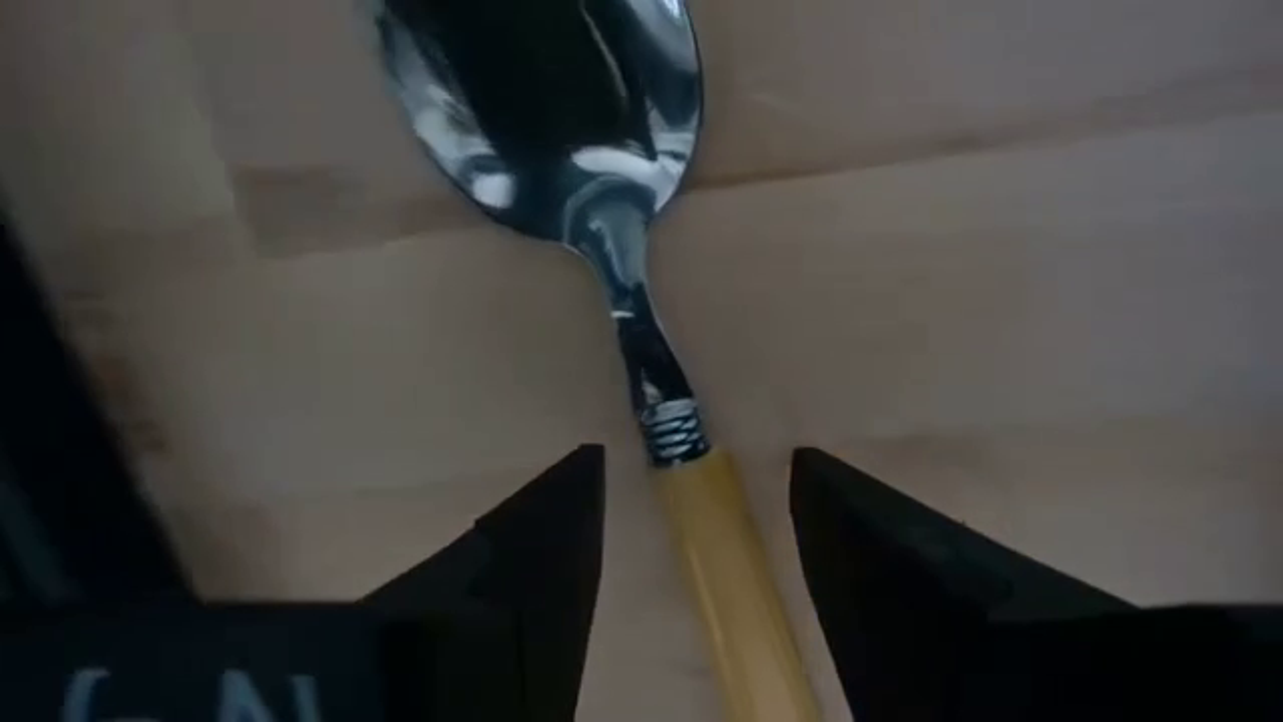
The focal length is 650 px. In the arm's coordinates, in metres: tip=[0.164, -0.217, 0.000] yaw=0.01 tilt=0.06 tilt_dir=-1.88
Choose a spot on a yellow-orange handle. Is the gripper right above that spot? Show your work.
Yellow-orange handle: at (732, 600)
Spot straight below the gripper: (704, 454)
Gap right in the picture ≈ 0.006 m
Gap up in the picture ≈ -0.030 m
Picture right, in the arm's axes = (cos(yaw), sin(yaw)) = (cos(0.01), sin(0.01)) = (1.000, 0.010)
Picture up, in the arm's axes = (-sin(yaw), cos(yaw)) = (-0.010, 1.000)
Move = gap right * picture right + gap up * picture up = 0.006 * (1.000, 0.010) + (-0.030) * (-0.010, 1.000) = (0.006, -0.030) m
New position = tip + move = (0.164, -0.217) + (0.006, -0.030) = (0.170, -0.247) m
Length of the move = sqrt(0.006^2 + (-0.030)^2) = 0.031 m
Lined up (within 0.02 m)? 0.031 >= 0.02, so no
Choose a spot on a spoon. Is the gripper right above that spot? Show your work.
Spoon: at (600, 181)
Spot straight below the gripper: (704, 454)
Gap right in the picture ≈ -0.018 m
Gap up in the picture ≈ 0.047 m
Picture right, in the arm's axes = (cos(yaw), sin(yaw)) = (cos(0.01), sin(0.01)) = (1.000, 0.010)
Picture up, in the arm's axes = (-sin(yaw), cos(yaw)) = (-0.010, 1.000)
Move = gap right * picture right + gap up * picture up = -0.018 * (1.000, 0.010) + 0.047 * (-0.010, 1.000) = (-0.018, 0.047) m
New position = tip + move = (0.164, -0.217) + (-0.018, 0.047) = (0.146, -0.170) m
Length of the move = sqrt((-0.018)^2 + 0.047^2) = 0.050 m
Lined up (within 0.02 m)? 0.050 >= 0.02, so no
